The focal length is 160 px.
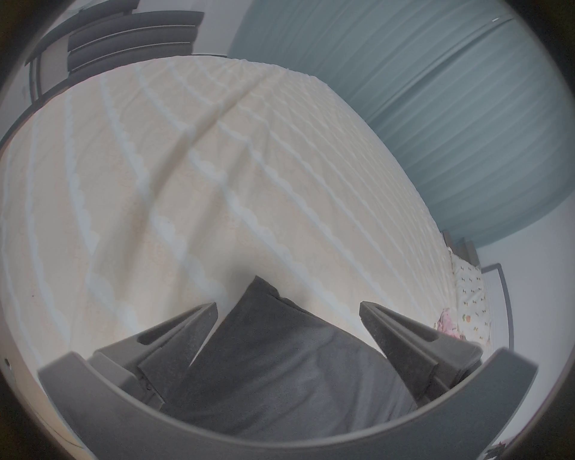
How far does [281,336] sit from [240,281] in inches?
2.61

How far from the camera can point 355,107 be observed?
0.963m

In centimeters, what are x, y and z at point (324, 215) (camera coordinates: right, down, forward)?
(5.7, -2.3, 23.5)

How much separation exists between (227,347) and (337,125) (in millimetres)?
607

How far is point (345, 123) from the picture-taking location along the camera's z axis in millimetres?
514

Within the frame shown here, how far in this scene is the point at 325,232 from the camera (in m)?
0.223

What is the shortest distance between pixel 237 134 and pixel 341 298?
282 millimetres

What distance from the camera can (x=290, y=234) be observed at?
0.190m

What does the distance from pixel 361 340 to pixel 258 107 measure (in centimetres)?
45.0

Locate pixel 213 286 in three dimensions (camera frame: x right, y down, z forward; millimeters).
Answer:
(-65, 50, 127)

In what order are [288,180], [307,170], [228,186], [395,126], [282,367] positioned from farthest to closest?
[395,126]
[307,170]
[288,180]
[228,186]
[282,367]

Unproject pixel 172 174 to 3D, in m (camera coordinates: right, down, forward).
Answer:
(-0.123, -0.060, 0.138)

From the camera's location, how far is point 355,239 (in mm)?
254

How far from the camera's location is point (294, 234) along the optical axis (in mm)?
193

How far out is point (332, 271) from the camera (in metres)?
0.203

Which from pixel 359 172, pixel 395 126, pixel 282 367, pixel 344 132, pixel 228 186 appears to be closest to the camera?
pixel 282 367

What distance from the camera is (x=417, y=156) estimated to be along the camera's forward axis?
0.921 metres

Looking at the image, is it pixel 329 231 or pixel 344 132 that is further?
pixel 344 132

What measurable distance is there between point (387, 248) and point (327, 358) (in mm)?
264

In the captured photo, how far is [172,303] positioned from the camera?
0.103 meters

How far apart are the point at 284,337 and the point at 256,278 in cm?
6.6

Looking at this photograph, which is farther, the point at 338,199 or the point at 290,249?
the point at 338,199

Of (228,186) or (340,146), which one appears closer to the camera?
(228,186)
